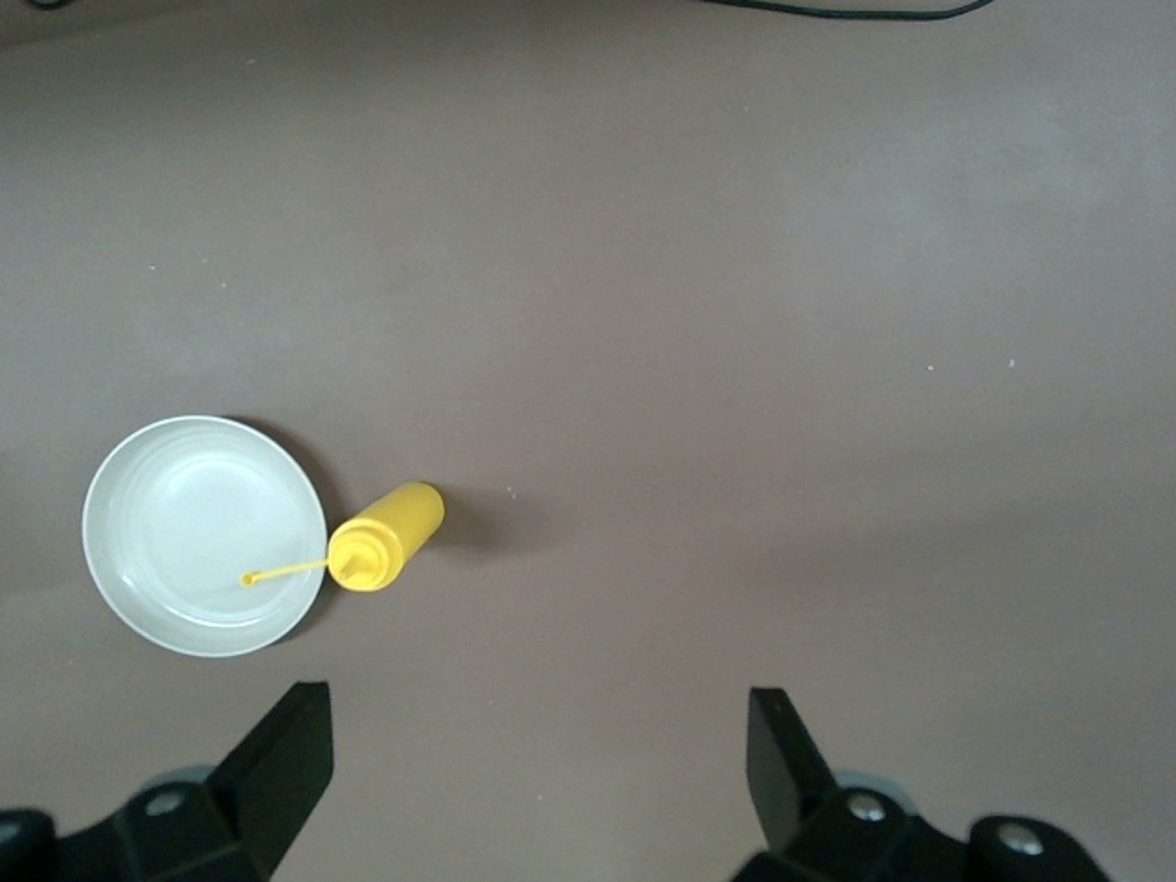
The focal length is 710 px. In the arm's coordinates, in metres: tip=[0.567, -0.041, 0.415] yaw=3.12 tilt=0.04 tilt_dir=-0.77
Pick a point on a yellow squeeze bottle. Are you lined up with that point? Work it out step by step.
Yellow squeeze bottle: at (370, 550)
Spot straight below the gripper: (588, 470)
Offset right in the image: about -0.130 m
Offset up in the image: about -0.029 m
Image right, in the arm's axes = (cos(yaw), sin(yaw)) = (cos(3.12), sin(3.12)) = (-1.000, 0.022)
Image up, in the arm's axes = (-sin(yaw), cos(yaw)) = (-0.022, -1.000)
Move = offset right * image right + offset up * image up = -0.130 * (-1.000, 0.022) + (-0.029) * (-0.022, -1.000) = (0.131, 0.026) m
New position = tip + move = (0.567, -0.041) + (0.131, 0.026) = (0.698, -0.015) m
Distance to move = sqrt(0.131^2 + 0.026^2) = 0.134 m
Lined up (within 0.02 m)? 0.134 >= 0.02, so no
